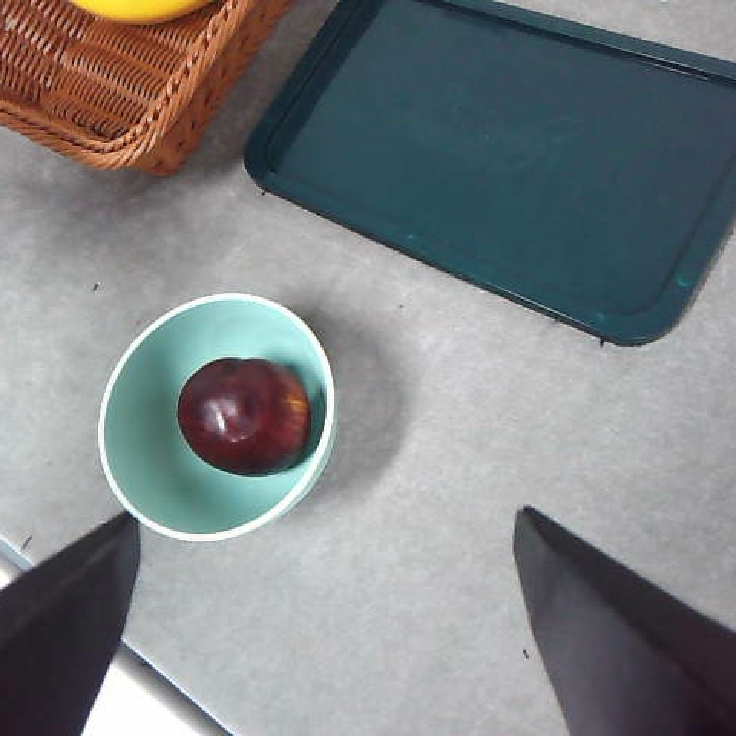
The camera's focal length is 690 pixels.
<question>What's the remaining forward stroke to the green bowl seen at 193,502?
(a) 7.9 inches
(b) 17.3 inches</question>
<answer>a</answer>
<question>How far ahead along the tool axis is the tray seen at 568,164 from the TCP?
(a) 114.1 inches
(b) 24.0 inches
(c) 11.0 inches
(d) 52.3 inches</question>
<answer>c</answer>
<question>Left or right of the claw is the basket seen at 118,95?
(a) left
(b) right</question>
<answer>a</answer>
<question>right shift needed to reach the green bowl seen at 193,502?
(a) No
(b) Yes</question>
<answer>a</answer>
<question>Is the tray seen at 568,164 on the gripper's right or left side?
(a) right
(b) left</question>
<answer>a</answer>
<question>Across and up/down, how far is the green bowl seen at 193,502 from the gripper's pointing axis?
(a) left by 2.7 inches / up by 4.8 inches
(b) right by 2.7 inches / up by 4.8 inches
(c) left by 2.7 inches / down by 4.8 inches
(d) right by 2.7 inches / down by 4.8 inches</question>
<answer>c</answer>
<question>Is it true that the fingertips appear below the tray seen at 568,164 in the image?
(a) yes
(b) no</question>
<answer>a</answer>
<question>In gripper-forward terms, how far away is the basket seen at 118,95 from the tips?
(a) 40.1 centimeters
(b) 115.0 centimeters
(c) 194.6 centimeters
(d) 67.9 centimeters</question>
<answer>a</answer>
